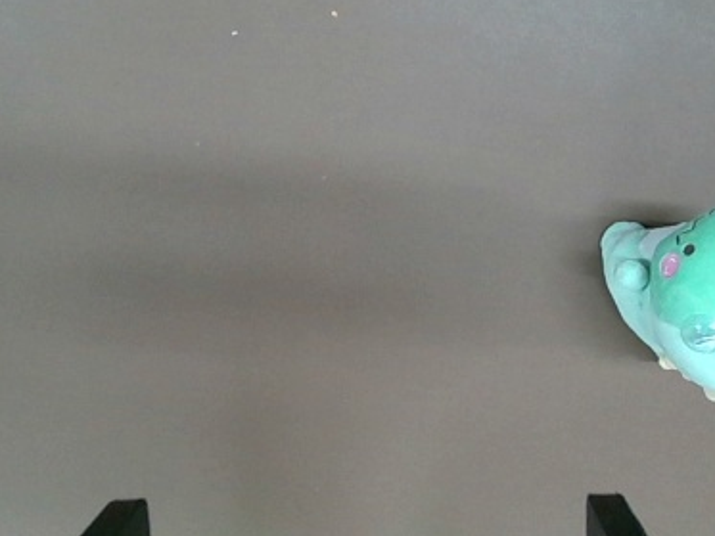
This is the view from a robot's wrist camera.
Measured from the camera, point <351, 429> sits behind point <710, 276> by 23.8 centimetres.
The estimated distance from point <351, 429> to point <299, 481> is 7.4 centimetres.
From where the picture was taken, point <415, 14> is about 58.6 centimetres away.
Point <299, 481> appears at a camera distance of 71.0 centimetres.
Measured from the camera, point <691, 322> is 46.3 centimetres away.
